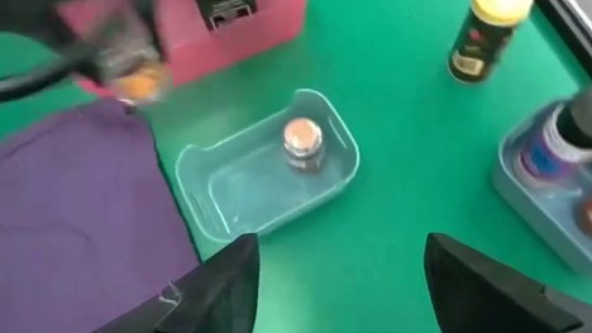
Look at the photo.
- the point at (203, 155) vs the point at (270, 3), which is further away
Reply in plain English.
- The farther one is the point at (270, 3).
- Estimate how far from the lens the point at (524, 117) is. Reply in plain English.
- Close to 42.4 cm.
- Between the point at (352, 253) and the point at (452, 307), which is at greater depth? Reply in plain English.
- Farther: the point at (352, 253)
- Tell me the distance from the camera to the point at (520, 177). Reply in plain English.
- The depth is 39.0 cm.
